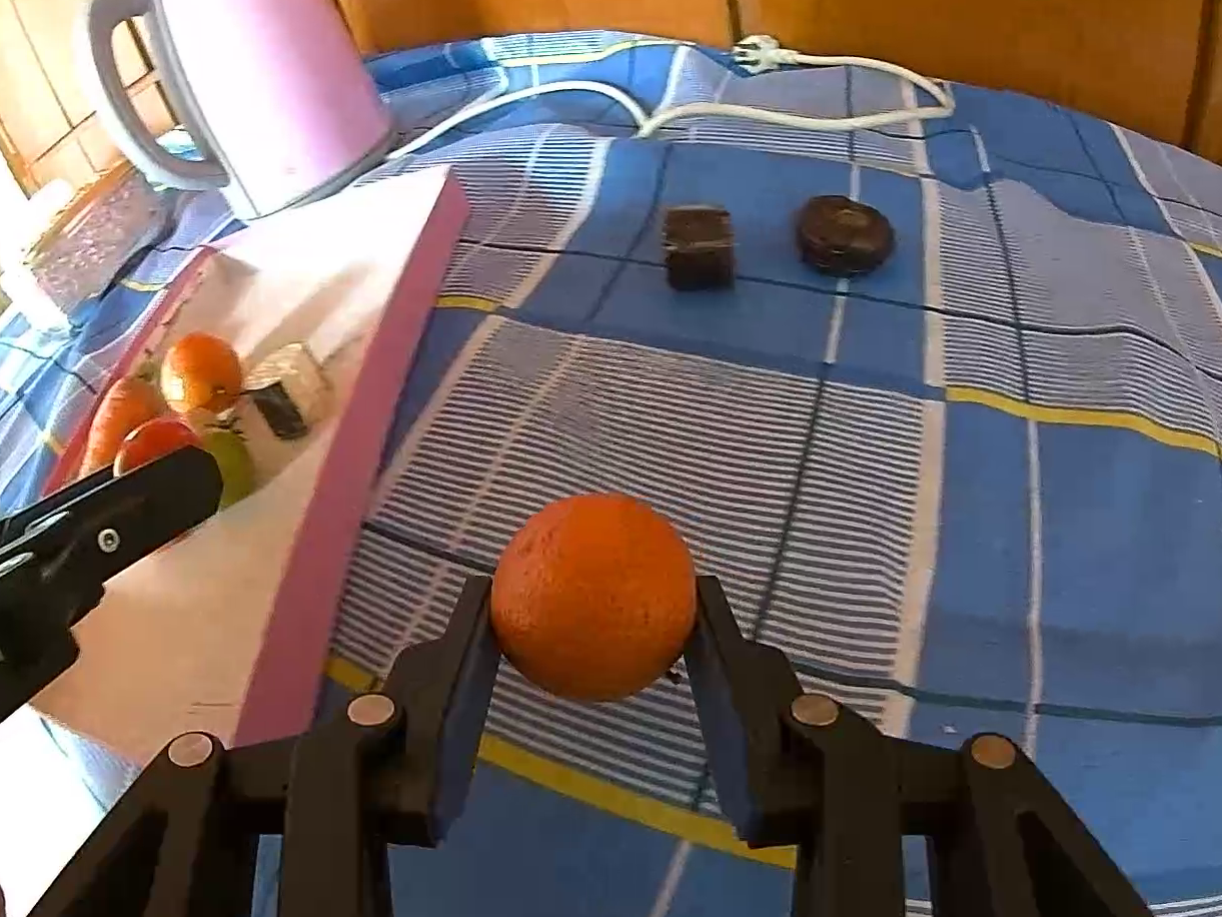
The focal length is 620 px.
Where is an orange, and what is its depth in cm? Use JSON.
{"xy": [594, 598], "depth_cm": 9.4}
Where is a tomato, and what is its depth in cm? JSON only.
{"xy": [161, 435], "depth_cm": 12.8}
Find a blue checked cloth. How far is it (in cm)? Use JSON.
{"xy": [1062, 481], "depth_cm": 15.3}
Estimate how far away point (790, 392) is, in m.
0.199
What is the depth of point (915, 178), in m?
0.260
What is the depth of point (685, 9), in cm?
38.5
